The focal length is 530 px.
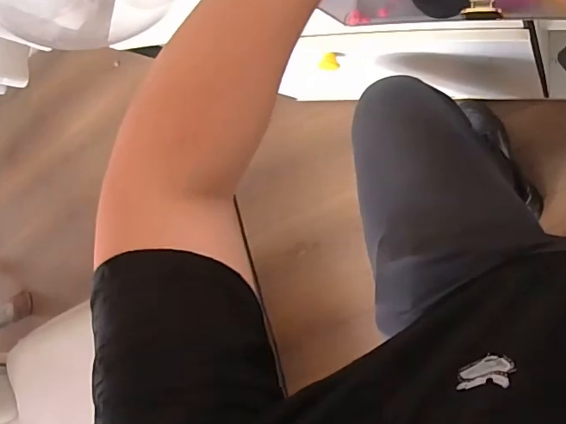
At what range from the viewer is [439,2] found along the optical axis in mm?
483

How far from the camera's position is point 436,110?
2.177 feet

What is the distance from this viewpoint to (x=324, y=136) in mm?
1321

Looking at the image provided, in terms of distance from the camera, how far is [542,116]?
3.457 feet

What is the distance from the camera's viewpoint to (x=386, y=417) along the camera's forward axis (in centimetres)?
26.4

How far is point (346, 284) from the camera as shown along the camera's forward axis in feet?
4.531
